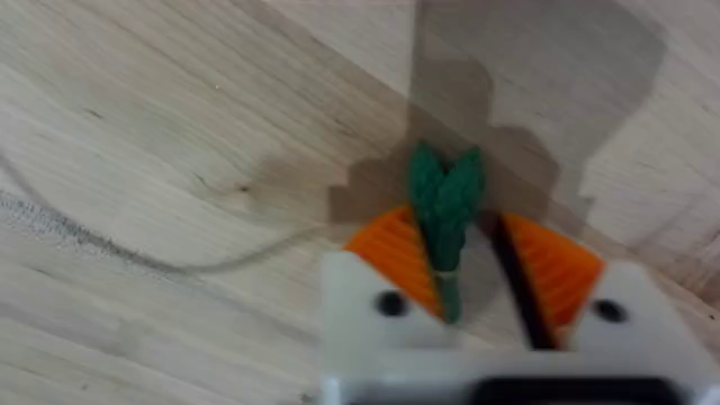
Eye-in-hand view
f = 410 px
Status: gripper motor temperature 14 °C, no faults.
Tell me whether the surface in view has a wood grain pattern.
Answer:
Yes, it does.
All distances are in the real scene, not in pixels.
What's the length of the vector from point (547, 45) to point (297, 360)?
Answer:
~0.218 m
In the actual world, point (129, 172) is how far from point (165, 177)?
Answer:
~0.016 m
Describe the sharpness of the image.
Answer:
Somewhat blurry, especially the gripper.
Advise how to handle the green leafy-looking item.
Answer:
Grip it gently around its narrow stem so the leafy top isn't crushed.
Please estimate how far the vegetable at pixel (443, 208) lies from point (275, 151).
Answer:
~0.081 m
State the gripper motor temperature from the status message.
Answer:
14 °C
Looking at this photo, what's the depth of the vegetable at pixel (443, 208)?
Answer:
~0.189 m
